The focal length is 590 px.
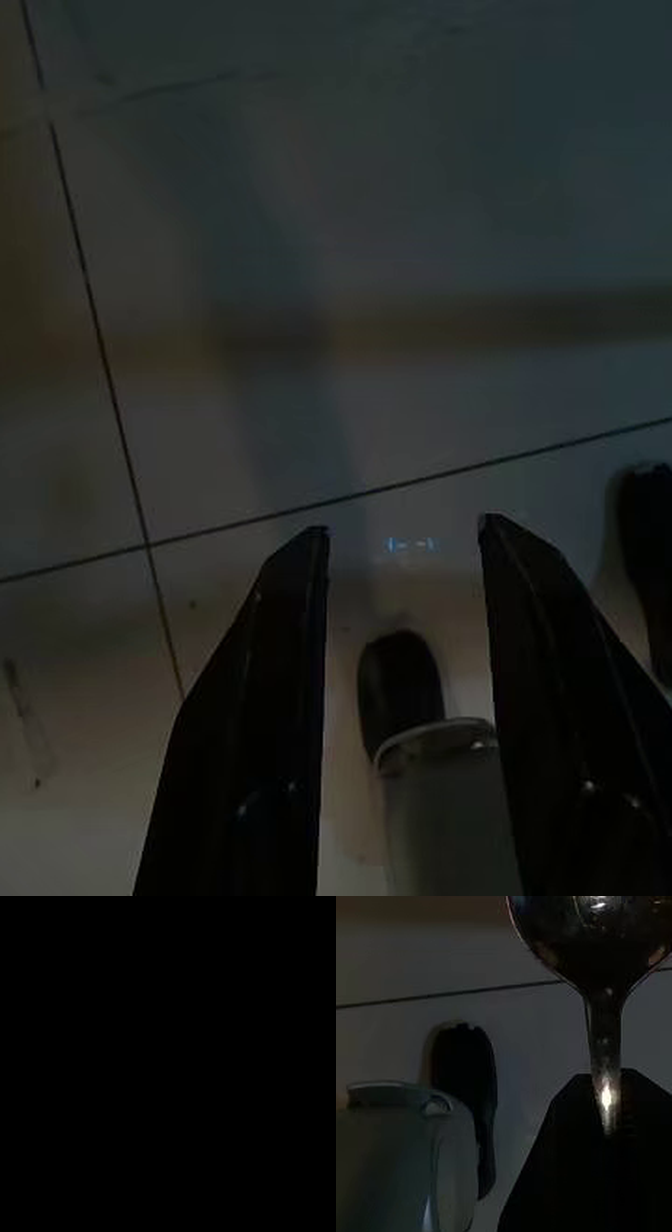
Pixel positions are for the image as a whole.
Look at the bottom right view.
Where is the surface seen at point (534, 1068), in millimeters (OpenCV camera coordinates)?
(35, 5, 647)

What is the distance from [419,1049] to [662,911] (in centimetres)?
56.8

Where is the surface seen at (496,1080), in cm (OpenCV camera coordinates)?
(-0.7, 1.7, 65.6)

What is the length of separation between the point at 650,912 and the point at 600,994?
0.02 meters

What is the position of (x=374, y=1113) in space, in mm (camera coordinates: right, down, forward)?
(-61, 23, 290)

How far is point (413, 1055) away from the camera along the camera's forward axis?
65.9 centimetres

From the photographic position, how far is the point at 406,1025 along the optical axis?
65.8 centimetres

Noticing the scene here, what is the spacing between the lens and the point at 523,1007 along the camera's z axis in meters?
0.65

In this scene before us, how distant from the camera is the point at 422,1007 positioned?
0.66 metres

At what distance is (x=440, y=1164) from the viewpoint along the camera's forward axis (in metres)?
0.29

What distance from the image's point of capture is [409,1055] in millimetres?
659

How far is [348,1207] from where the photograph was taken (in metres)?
0.19

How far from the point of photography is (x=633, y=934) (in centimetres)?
10.4

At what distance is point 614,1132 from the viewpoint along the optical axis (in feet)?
0.28
